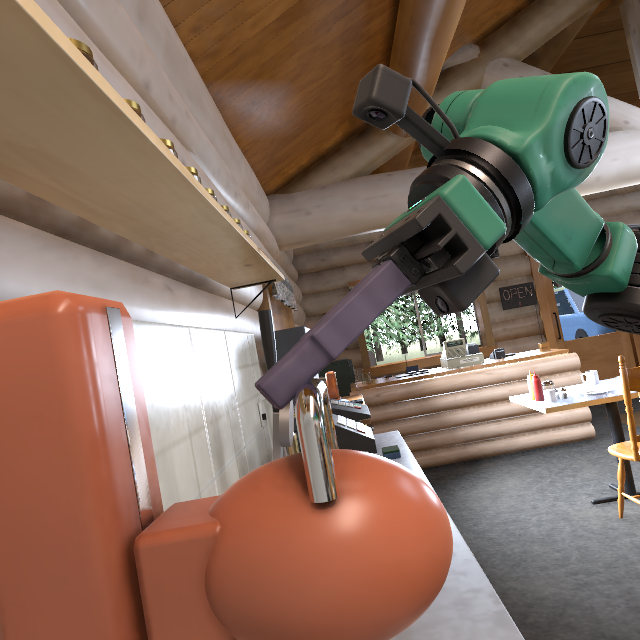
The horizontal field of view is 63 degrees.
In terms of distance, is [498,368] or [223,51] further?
[498,368]

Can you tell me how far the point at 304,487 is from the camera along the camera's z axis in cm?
24.8

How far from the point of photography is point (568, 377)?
507.7 cm

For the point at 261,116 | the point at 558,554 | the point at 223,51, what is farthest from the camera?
the point at 261,116

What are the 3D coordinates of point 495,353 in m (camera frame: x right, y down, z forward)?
(1.871, 0.357, 5.561)

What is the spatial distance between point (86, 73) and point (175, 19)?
2.077 m

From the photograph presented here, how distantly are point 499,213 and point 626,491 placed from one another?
392.7 centimetres

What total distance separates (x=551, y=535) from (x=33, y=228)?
10.719 ft

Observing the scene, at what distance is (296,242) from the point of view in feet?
16.425

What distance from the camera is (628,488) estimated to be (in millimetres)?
3467

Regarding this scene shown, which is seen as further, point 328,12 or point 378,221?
point 378,221

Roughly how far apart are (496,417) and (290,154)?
315.7cm

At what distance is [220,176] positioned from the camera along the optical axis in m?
2.787

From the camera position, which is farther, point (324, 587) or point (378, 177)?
point (378, 177)

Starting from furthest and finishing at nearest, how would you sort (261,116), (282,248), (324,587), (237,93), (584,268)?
(282,248) → (261,116) → (237,93) → (584,268) → (324,587)

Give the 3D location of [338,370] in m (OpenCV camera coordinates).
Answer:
(0.234, 0.638, 6.585)

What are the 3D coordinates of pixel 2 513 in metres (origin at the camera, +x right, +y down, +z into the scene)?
(-0.148, 0.090, 0.244)

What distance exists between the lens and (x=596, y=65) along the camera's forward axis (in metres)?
7.245

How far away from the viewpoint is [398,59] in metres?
3.762

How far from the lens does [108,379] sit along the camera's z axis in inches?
10.50

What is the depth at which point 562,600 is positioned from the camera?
8.004 ft

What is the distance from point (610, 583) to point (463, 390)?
2.731 m

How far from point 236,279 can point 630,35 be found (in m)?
5.286
